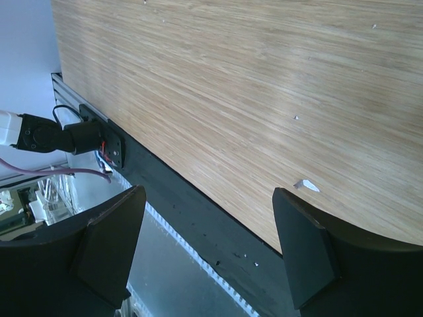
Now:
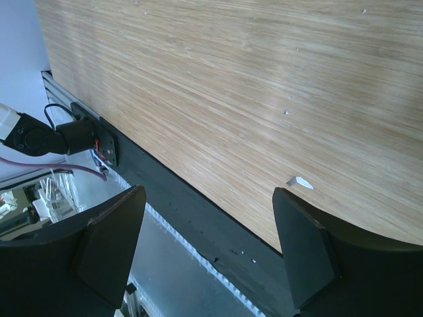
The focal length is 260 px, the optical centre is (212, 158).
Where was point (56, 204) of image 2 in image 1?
[53, 206]
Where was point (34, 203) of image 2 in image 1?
[30, 204]
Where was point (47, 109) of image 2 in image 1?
[55, 110]
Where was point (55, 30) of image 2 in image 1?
[70, 33]
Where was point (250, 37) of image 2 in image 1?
[265, 47]
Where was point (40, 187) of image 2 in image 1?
[37, 189]
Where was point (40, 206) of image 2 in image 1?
[36, 208]
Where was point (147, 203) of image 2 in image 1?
[150, 205]
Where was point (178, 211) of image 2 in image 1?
[181, 214]
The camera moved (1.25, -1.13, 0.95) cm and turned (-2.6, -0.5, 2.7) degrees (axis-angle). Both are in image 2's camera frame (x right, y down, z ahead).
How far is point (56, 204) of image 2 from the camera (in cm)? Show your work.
In image 1: (53, 206)
Lens distortion: small
With the camera's turn undone = (53, 206) rotated by (2.6, 0.5, -2.7) degrees = (59, 201)
Disparity in x = 59 − 56 = 3 px, too small to triangulate
Estimated depth ≈ 118.3 cm
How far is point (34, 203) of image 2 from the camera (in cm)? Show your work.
In image 1: (30, 204)
Lens distortion: small
With the camera's turn undone = (30, 204) rotated by (2.6, 0.5, -2.7) degrees = (37, 200)
Disparity in x = 37 − 34 = 3 px, too small to triangulate
Estimated depth ≈ 130.7 cm
